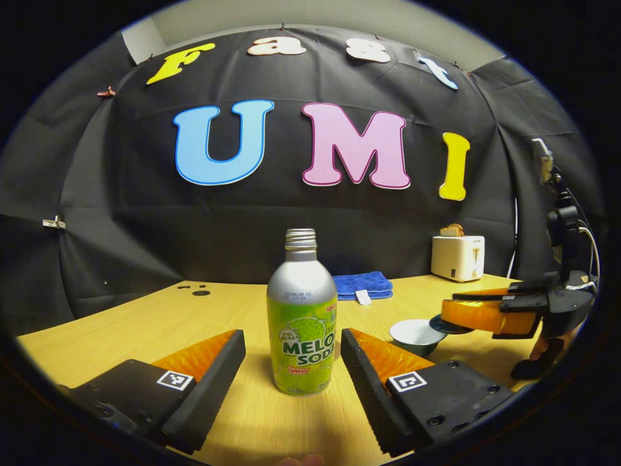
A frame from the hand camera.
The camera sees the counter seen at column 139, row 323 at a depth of 25.0 centimeters.
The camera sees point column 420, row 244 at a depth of 58.9 centimeters.
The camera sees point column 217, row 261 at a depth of 52.4 centimeters.
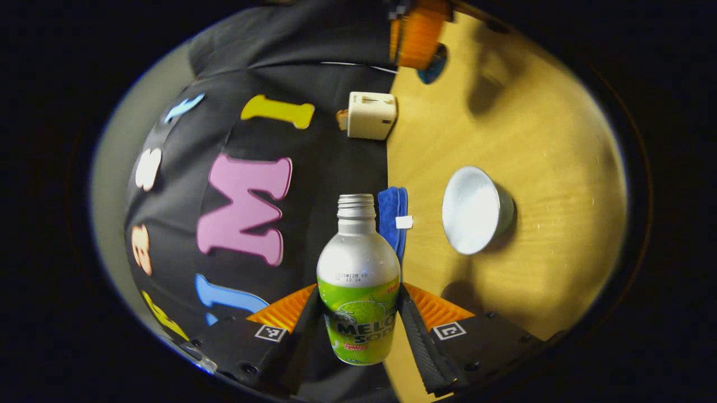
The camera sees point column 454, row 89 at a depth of 15.4 centimeters.
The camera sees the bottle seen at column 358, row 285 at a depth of 9.8 centimeters.
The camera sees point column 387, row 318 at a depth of 10.5 centimeters.
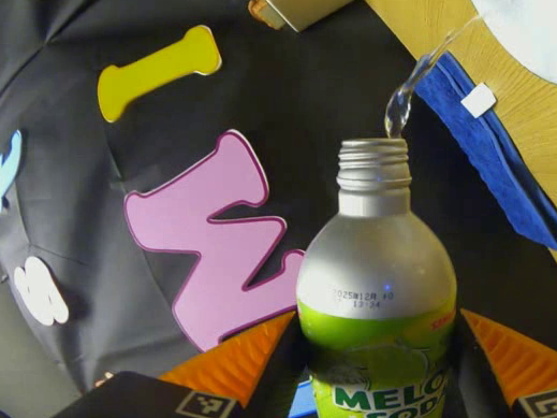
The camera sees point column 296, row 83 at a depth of 48.7 centimeters.
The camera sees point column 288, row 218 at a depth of 49.3 centimeters.
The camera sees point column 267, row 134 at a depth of 50.3 centimeters.
